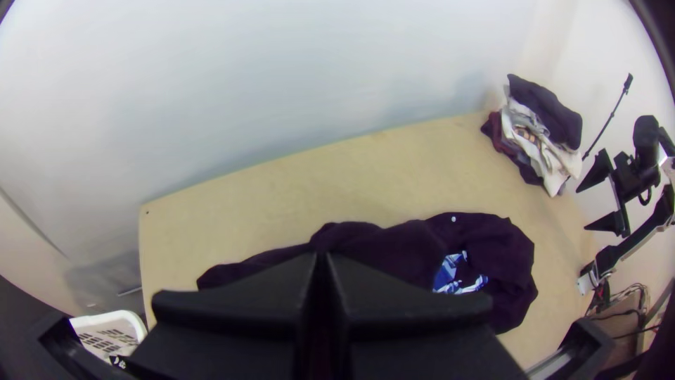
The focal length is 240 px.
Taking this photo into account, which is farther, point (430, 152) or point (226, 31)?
point (430, 152)

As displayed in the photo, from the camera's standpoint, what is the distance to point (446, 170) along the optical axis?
0.530 meters

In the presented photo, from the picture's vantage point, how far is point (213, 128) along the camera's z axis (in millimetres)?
433

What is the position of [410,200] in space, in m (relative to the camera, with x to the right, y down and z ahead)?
(0.185, 0.012, 0.473)

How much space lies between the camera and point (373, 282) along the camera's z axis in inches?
2.47

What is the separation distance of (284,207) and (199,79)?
28.4 cm

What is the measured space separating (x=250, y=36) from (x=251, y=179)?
284 mm

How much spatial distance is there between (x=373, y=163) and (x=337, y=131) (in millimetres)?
132

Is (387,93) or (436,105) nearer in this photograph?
(387,93)

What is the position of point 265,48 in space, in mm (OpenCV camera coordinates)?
(-96, -256, 361)

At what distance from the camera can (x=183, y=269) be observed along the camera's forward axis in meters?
0.367

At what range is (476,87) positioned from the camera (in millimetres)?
713

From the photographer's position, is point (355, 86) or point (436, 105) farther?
point (436, 105)

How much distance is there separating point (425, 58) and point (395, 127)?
216mm

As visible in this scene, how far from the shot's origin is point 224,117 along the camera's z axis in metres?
0.428

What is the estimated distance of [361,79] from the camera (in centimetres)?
50.6

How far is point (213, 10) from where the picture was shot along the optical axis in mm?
267
